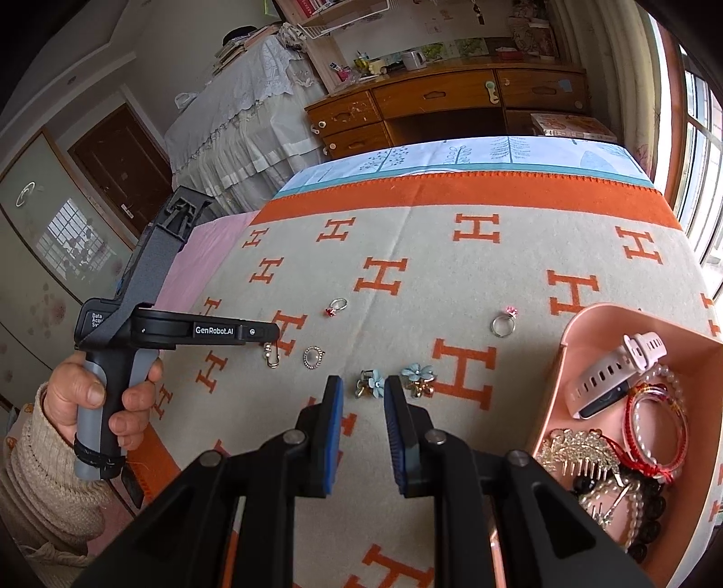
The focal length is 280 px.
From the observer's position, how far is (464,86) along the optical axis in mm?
692

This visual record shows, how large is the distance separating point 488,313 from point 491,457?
140 mm

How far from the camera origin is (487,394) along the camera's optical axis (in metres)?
0.159

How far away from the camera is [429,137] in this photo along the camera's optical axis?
1.038 metres

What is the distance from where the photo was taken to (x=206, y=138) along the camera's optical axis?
4.338 ft

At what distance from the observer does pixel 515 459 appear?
0.208 ft

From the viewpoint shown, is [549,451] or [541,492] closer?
[541,492]

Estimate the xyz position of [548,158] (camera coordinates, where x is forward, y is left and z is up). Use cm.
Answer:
(27.2, -25.5, 20.9)

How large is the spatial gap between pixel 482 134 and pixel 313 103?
2.448 feet

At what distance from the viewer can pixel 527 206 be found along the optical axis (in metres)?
0.237

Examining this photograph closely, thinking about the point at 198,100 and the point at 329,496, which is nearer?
the point at 329,496

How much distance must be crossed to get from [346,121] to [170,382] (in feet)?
3.897

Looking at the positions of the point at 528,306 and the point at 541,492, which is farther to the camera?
the point at 528,306

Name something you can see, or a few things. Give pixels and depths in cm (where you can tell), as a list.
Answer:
- pink tray (570, 344)
- wooden desk (443, 104): 79.4 cm
- blue flower clip (373, 382): 19.1 cm
- pink-stone ring (503, 324)

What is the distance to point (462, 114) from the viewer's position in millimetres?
841

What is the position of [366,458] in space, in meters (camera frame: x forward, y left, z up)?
(0.166, -0.003, -0.098)

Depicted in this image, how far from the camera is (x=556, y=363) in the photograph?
11.9cm

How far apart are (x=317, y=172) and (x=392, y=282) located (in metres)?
0.392
